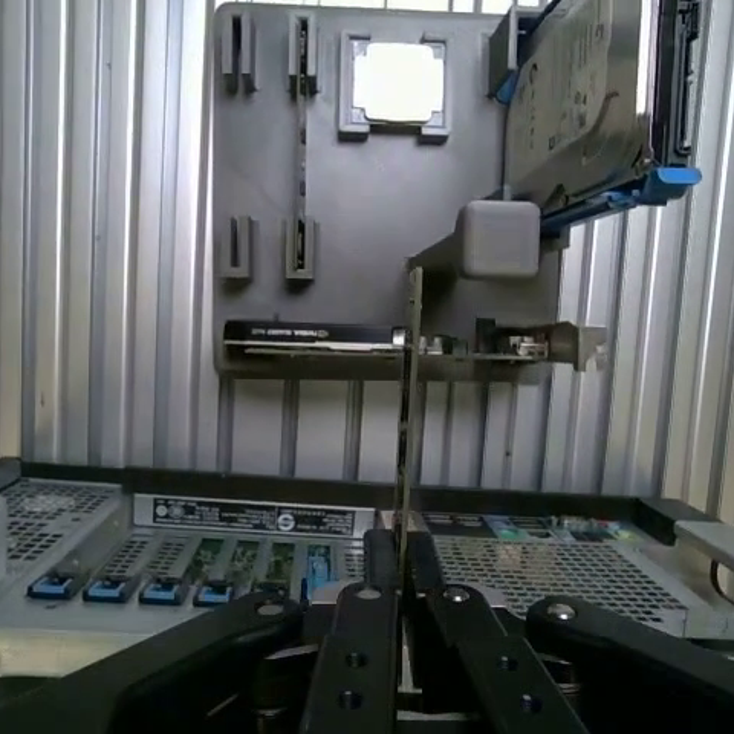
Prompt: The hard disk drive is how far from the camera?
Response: approximately 240 mm

